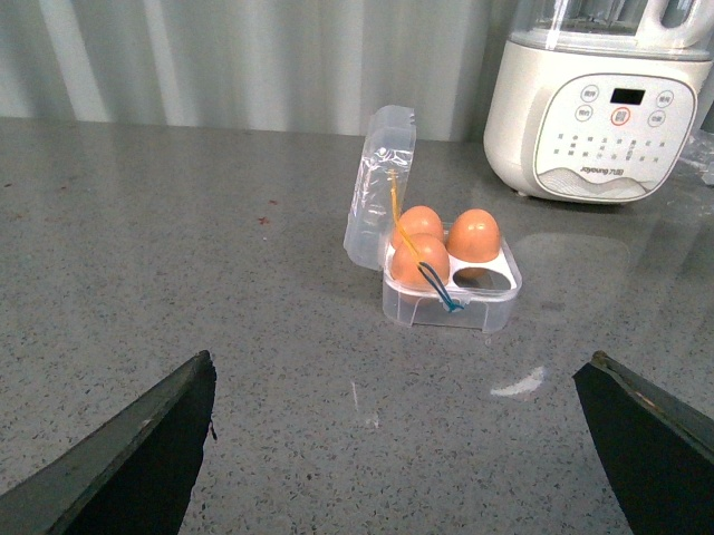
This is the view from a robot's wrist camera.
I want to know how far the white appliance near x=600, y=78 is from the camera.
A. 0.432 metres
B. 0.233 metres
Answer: A
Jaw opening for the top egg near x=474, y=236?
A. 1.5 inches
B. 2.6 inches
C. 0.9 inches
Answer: A
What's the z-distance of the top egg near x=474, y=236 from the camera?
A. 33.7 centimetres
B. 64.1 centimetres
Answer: A
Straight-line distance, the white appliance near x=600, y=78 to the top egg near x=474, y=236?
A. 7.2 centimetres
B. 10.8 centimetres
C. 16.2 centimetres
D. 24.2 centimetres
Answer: D
